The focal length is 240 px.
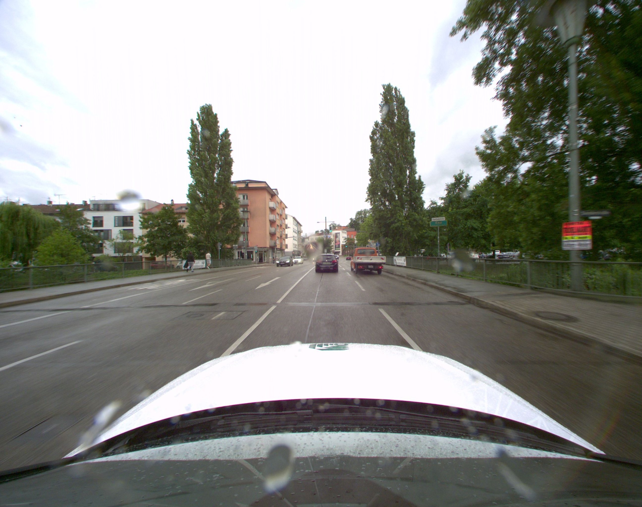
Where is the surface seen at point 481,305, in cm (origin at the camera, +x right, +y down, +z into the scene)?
(449, 151, 692)

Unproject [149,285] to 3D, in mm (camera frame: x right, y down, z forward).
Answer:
(-8913, 1667, 12196)

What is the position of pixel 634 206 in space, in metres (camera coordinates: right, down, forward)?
(10.19, -1.49, 7.91)

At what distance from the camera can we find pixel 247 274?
1677 cm

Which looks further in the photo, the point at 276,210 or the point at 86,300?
the point at 276,210

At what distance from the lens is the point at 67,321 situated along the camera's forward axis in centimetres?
575

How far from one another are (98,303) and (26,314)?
1.49m

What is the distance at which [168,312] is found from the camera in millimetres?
6328

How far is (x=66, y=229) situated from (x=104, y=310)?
165ft

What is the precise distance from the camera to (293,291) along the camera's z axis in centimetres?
925

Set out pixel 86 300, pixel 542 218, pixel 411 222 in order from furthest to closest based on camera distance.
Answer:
pixel 411 222 > pixel 542 218 > pixel 86 300

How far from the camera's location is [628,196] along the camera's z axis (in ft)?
27.2

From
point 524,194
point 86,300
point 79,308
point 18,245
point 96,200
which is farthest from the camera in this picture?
point 96,200

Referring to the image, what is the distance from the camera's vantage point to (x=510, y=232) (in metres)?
11.7

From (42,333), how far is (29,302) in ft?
18.9

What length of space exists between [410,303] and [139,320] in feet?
23.1

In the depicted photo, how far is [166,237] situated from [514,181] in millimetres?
45277

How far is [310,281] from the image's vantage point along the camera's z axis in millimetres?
12113

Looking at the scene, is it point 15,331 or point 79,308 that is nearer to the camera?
point 15,331

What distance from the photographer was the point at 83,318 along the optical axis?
237 inches

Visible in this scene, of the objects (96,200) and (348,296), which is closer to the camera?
(348,296)

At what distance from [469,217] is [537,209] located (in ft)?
119

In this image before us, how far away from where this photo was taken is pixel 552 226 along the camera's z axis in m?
9.32
